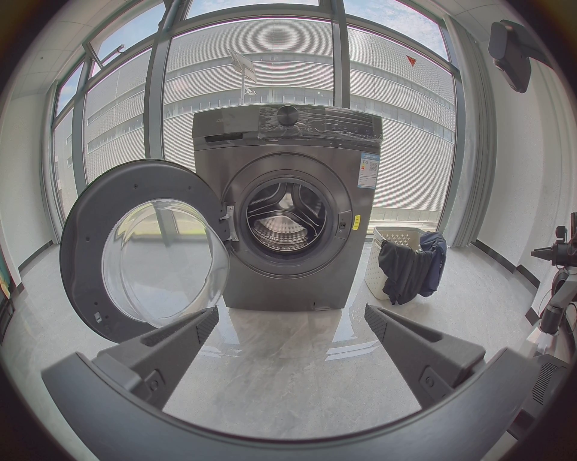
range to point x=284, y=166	0.445m
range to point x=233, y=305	0.695m
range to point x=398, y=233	0.840m
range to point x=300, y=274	0.608m
